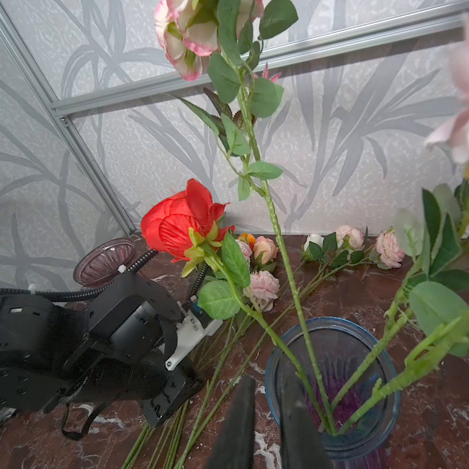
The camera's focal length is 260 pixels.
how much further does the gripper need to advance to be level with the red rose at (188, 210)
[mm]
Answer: About 153 mm along the axis.
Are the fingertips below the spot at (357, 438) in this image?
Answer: No.
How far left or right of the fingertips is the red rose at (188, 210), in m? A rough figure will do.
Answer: I'd say 0.06 m to the left.
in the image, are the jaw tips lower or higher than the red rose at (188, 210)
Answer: In the image, the jaw tips appear lower than the red rose at (188, 210).
